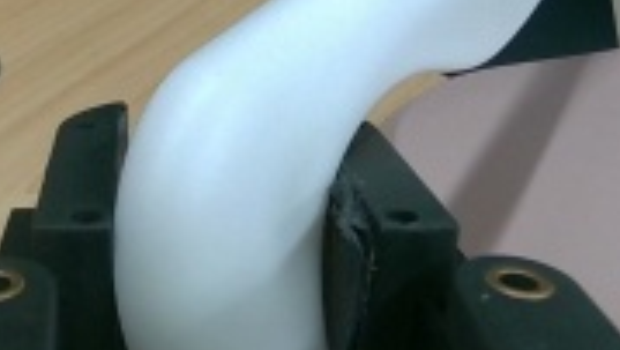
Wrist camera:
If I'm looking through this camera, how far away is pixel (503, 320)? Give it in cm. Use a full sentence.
The camera is separated from pixel (503, 320) by 7.4 cm.
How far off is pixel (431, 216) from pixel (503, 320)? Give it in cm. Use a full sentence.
distance from pixel (503, 320) to pixel (431, 216) is roughly 1.4 cm
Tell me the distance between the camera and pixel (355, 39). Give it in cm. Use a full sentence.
The camera's distance to pixel (355, 39) comes out to 9.7 cm.
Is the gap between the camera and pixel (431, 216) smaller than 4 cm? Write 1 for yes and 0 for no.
0
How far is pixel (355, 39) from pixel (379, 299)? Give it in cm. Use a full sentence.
The real-world distance between pixel (355, 39) and pixel (379, 299) is approximately 3.3 cm.
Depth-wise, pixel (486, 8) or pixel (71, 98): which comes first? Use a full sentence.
Of pixel (71, 98) and pixel (486, 8), the one nearer the lens is pixel (486, 8).
